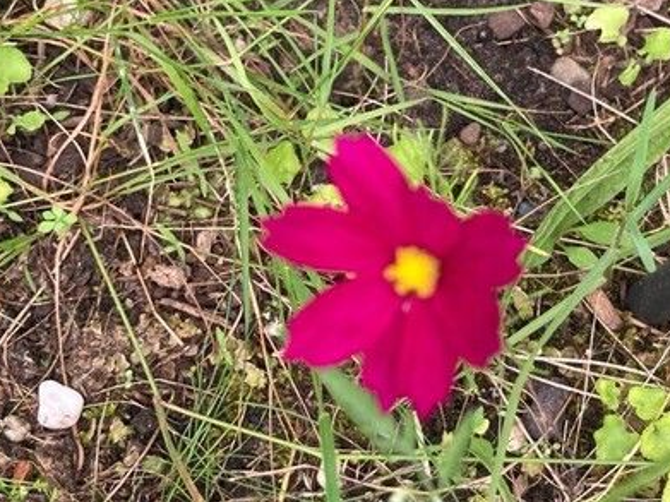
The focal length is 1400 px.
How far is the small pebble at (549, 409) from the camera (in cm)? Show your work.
Endpoints: (545, 380), (545, 439)
Real size ~ 2.1 cm
Size in pixels = 439 - 380 = 59 px
Distance = focal length * real size / size in pixels = 1400 * 2.1 / 59 = 49.8 cm
